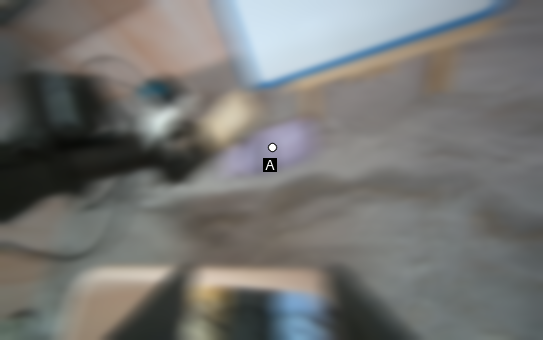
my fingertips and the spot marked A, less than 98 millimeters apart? no
